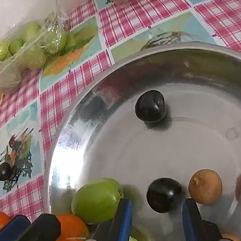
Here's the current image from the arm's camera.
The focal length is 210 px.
- Camera-to-dark plum @ x=164, y=194 range?
A) 442 millimeters
B) 210 millimeters
C) 304 millimeters
D) 144 millimeters
- D
- Camera-to-surface at x=110, y=146 range?
A) 379 millimeters
B) 205 millimeters
C) 111 millimeters
D) 60 millimeters
- B
- Camera-to-surface at x=219, y=210 range?
A) 136 millimeters
B) 364 millimeters
C) 83 millimeters
D) 222 millimeters
- A
